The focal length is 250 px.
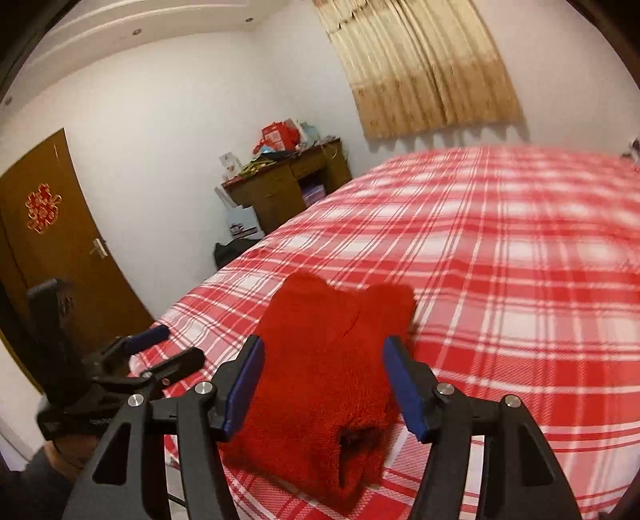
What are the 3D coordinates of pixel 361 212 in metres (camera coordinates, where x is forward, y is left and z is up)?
(0.653, -0.110, 0.168)

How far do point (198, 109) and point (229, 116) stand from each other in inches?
13.91

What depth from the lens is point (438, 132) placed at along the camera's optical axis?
5.954ft

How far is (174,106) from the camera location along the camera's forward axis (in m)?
1.599

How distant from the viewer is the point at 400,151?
215.8 centimetres

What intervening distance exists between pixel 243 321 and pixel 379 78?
245.0cm

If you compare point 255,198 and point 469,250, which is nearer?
point 469,250

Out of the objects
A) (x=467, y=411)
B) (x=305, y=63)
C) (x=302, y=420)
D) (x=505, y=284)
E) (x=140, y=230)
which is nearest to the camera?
(x=467, y=411)

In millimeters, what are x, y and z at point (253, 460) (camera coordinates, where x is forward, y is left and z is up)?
(157, 58, -156)

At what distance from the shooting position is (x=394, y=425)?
0.569 feet

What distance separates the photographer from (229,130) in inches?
80.79

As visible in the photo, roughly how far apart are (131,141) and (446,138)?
281.8 centimetres

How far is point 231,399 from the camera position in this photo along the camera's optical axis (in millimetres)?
73

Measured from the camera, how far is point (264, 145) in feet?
7.240

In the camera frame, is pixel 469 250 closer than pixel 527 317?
No

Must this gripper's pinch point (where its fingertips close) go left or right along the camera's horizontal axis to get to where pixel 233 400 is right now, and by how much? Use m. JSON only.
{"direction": "left", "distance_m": 0.032}

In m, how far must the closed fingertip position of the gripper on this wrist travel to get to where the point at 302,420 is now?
0.087

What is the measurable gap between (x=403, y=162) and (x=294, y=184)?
1.123 metres

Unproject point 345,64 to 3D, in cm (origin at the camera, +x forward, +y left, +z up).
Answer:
(179.5, -23.5, 210.6)

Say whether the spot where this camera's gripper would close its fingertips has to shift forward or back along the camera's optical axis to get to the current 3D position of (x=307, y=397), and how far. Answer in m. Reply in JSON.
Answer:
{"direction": "forward", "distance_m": 0.052}

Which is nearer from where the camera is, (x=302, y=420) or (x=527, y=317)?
(x=302, y=420)

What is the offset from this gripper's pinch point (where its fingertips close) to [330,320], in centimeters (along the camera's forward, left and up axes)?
(12.8, -0.8, -1.2)

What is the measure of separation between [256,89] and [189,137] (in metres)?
1.046

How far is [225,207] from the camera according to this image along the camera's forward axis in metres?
2.168

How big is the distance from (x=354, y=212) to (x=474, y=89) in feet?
6.403

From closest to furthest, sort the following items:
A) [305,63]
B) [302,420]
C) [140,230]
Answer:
[302,420]
[140,230]
[305,63]

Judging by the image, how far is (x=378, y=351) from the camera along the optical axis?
0.208m
